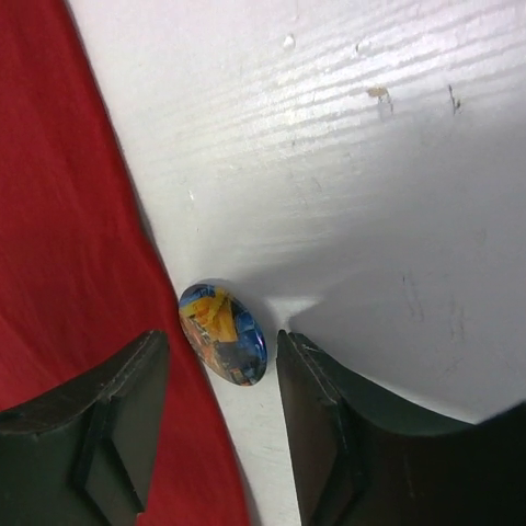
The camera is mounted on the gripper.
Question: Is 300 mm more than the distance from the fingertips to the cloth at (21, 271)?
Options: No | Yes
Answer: Yes

